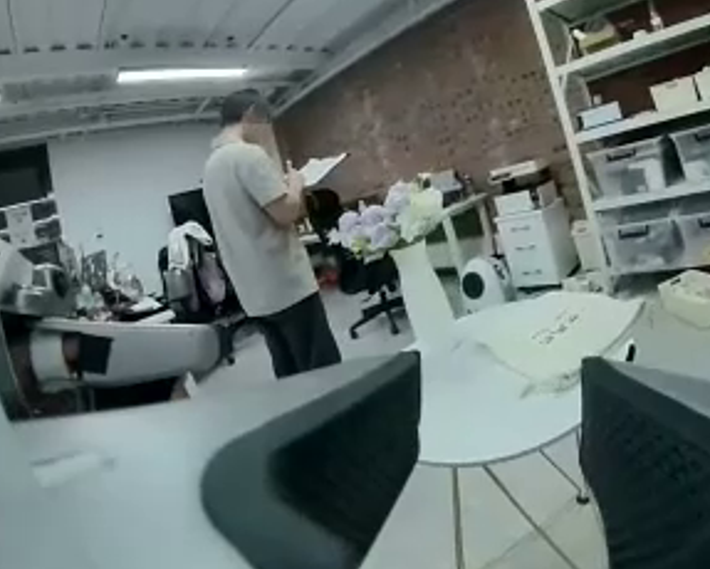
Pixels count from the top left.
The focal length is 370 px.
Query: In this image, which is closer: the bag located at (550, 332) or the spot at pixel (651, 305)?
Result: bag located at (550, 332)
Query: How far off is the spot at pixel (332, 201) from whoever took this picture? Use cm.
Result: 312.6
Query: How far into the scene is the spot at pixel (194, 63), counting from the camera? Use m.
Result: 3.446
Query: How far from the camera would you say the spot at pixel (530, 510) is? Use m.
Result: 1.035
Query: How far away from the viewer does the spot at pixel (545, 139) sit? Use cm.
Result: 245.4
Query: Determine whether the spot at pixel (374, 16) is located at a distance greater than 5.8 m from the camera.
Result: no
